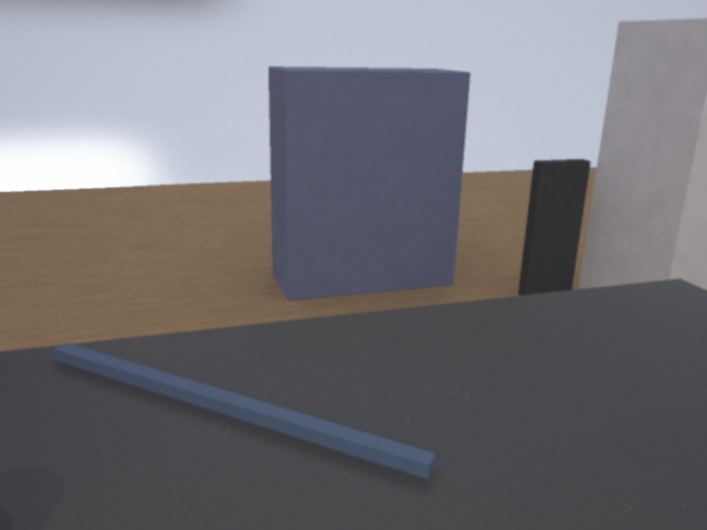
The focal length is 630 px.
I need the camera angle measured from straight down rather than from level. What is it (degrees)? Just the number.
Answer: 71
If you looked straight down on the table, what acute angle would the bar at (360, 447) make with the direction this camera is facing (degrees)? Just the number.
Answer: 64
